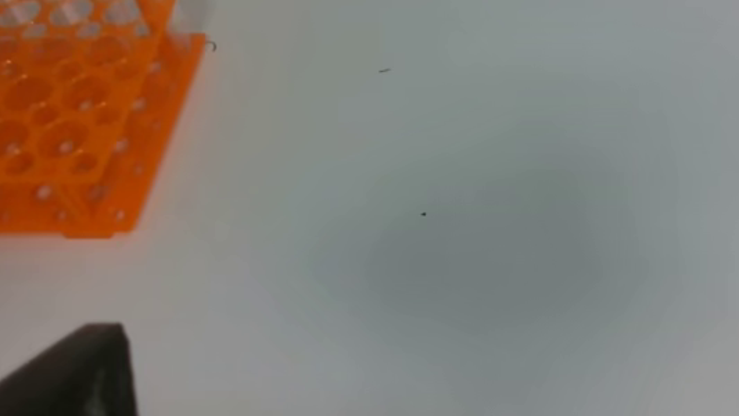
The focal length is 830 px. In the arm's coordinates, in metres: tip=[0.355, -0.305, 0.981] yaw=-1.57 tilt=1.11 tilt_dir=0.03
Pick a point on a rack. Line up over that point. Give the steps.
Rack: pixel (67, 128)
Going straight down, the gripper lands: below the image
Offset right in the image ≈ -0.219 m
Offset up in the image ≈ 0.272 m
Image right, in the arm's axes = (cos(yaw), sin(yaw)) = (cos(-1.57), sin(-1.57)) = (0.001, -1.000)
Image up, in the arm's axes = (-sin(yaw), cos(yaw)) = (1.000, 0.001)
Move = offset right × image right + offset up × image up = -0.219 × (0.001, -1.000) + 0.272 × (1.000, 0.001) = (0.272, 0.219) m
Goal = tip + move = (0.355, -0.305) + (0.272, 0.219) = (0.627, -0.086) m
Length of the move = √(0.272² + 0.219²) = 0.349 m
Lined up before moving (within 0.02 m)? 0.349 ≥ 0.02, so no
